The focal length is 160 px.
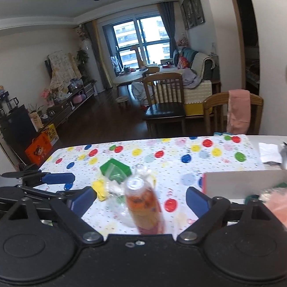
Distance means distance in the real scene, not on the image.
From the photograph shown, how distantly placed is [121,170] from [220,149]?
0.368 meters

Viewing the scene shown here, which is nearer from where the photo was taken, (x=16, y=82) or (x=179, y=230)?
(x=179, y=230)

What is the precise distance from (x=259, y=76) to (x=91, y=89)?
4.065 meters

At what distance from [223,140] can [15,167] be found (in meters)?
2.571

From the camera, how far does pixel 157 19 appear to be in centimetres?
364.0

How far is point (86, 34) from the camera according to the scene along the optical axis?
12.535 ft

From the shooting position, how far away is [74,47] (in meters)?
3.728

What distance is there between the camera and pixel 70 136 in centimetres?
271.1

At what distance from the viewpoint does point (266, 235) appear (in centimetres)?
4.5

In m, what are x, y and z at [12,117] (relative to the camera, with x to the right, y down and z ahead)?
(-1.885, -0.405, 1.809)

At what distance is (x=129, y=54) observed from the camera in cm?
438.1

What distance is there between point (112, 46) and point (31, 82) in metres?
2.768

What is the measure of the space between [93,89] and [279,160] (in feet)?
15.151

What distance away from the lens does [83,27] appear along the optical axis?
3.656m

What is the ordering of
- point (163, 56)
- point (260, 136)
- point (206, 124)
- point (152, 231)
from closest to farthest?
point (152, 231), point (260, 136), point (206, 124), point (163, 56)

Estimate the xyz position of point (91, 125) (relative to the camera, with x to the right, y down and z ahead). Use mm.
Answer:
(-917, -317, 2826)

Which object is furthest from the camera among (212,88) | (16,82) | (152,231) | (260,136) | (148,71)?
(148,71)

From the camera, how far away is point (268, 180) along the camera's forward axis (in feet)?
1.054

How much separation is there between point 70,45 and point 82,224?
4881 millimetres

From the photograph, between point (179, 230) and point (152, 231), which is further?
point (179, 230)

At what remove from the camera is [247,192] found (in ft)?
1.189

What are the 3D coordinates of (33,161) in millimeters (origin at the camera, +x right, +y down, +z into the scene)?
(-1670, 258, 2092)

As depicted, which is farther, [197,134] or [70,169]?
[197,134]
